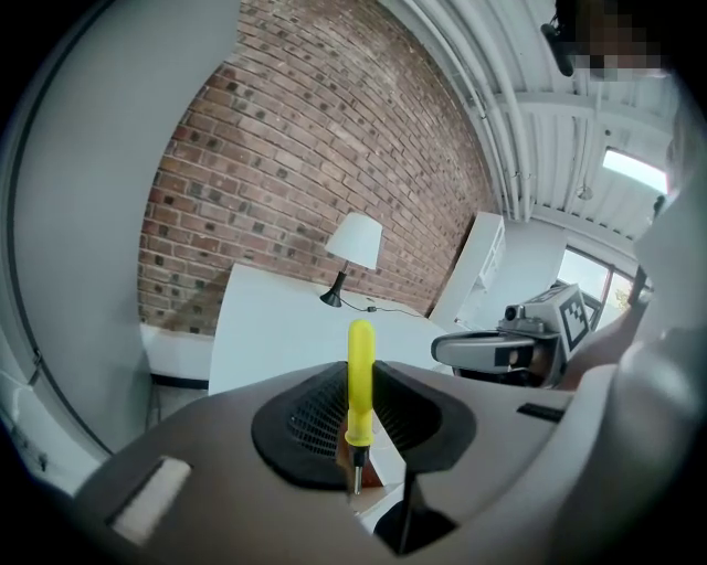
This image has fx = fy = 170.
> I need the actual distance from the point at (409, 178) to the yellow screwdriver @ (361, 370), not the on-screen one. Measure in millimeters. Use a full sentence.
The distance separating the point at (409, 178) and the yellow screwdriver @ (361, 370) is roughly 1110 millimeters.
> Compare the depth of the point at (462, 145) and the yellow screwdriver @ (361, 370); which is closer to the camera? Use a full sentence.
Of the point at (462, 145) and the yellow screwdriver @ (361, 370), the camera is closer to the yellow screwdriver @ (361, 370).
> How far is it from the point at (253, 369) over to the point at (411, 240) (millimeters)? Use a full sentence.
Between the point at (253, 369) and the point at (411, 240), the distance is 1152 millimeters.
> Find the depth of the point at (253, 369). Measure in millimeters. Use a full sentence.
The z-distance from the camera to the point at (253, 369) is 241 millimeters.
> Check: the point at (411, 240) nearer than 2000 millimeters to camera?
yes
> Give me the depth of the point at (409, 178). Measure in millimeters. Use a full sentence.
The z-distance from the camera to the point at (409, 178) is 911 millimeters.
> I want to know how far the point at (211, 235) is from the camera. Measure in millimeters. Use a full sentence.
The camera is separated from the point at (211, 235) by 515 millimeters.
